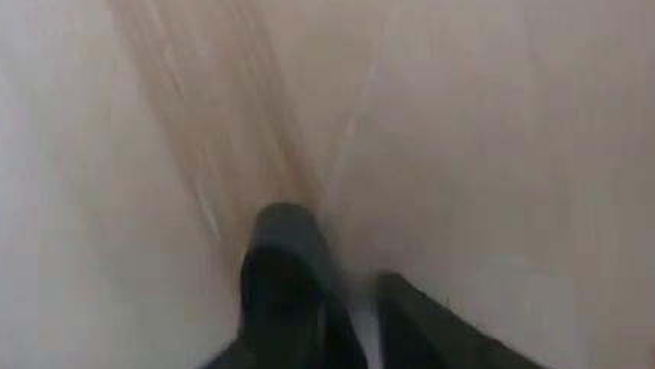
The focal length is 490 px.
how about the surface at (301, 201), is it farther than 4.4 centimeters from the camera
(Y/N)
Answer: Y
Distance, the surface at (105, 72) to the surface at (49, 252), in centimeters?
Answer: 4 centimeters
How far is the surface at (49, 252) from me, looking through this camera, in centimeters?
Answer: 9 centimeters
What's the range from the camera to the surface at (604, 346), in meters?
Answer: 0.11 meters
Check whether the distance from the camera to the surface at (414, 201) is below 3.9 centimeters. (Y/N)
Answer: N
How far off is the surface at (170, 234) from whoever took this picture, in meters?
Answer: 0.09 meters
